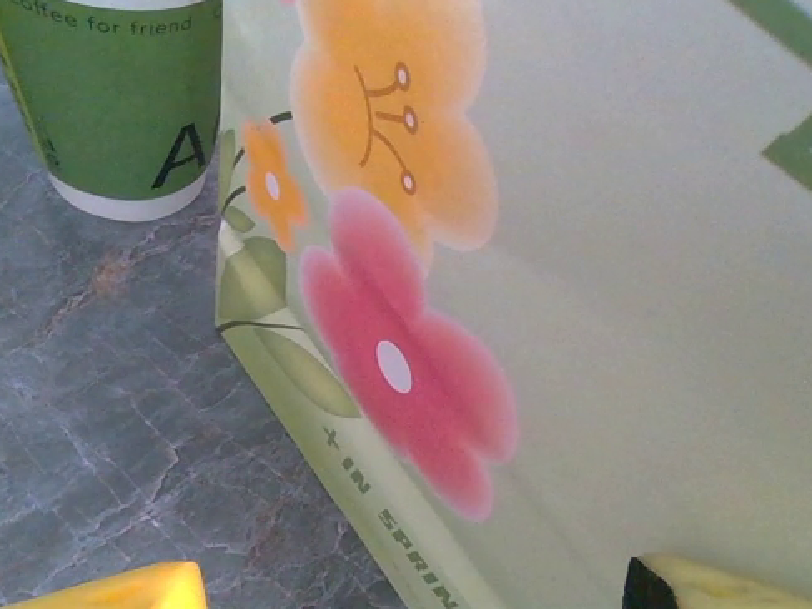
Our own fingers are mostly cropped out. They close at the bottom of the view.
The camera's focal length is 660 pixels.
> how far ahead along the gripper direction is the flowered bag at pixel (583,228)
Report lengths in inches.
Roughly 0.5 in
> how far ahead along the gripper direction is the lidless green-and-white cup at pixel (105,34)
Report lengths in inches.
Roughly 5.0 in
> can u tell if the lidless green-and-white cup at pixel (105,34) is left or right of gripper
Left
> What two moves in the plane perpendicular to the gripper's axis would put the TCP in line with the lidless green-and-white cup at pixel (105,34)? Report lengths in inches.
Left 3.3 in, up 2.9 in
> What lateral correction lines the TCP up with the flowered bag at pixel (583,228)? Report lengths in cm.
Right 2.1 cm
